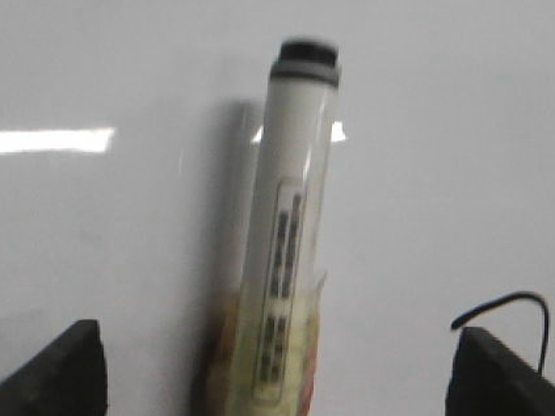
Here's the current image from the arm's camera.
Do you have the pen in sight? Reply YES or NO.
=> YES
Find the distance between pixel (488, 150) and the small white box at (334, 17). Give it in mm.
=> No small white box in view
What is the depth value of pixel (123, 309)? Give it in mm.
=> 139
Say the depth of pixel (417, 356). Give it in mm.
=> 190
